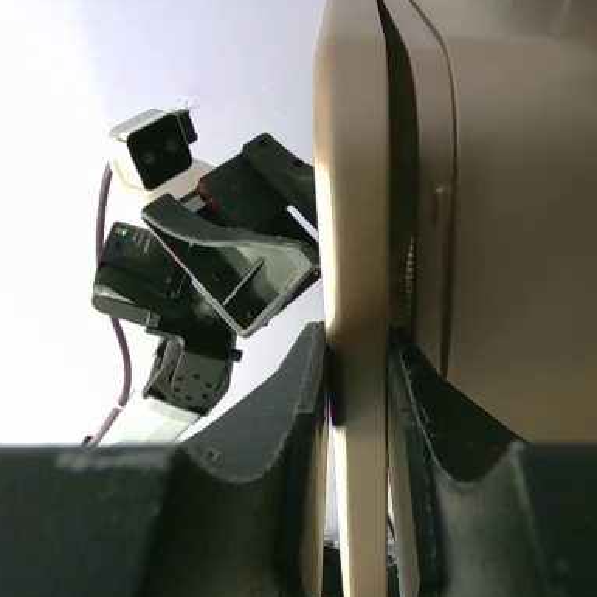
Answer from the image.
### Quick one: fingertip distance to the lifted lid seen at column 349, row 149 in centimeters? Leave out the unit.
6

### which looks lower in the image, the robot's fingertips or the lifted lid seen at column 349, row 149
the robot's fingertips

